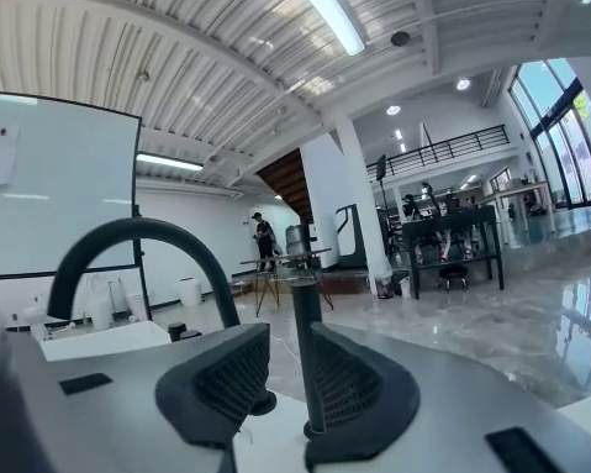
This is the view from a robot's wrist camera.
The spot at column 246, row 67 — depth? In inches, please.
59.9 inches
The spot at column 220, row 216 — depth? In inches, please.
186.4 inches
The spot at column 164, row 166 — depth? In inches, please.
130.0 inches
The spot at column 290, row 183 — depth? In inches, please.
174.8 inches
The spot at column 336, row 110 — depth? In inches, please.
101.0 inches
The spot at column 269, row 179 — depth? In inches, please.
176.5 inches
